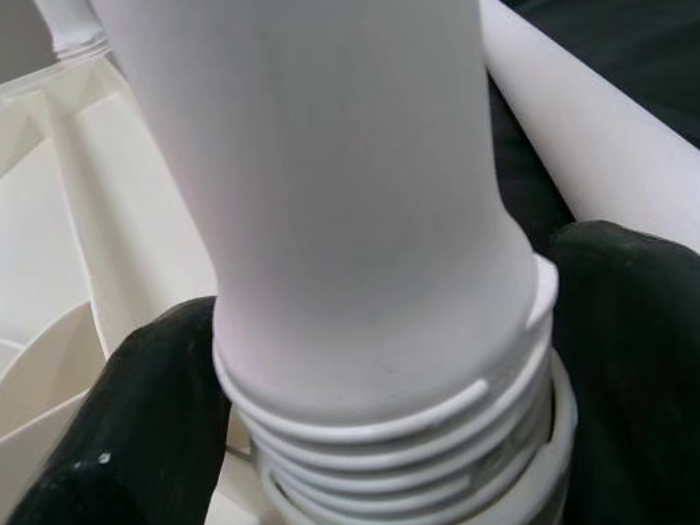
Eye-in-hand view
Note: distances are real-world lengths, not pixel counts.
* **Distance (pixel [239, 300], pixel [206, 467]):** 3 cm
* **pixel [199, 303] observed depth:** 9 cm
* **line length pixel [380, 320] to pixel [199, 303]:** 4 cm
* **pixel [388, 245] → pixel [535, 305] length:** 2 cm
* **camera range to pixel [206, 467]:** 8 cm
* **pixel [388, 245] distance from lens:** 5 cm
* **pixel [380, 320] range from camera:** 6 cm
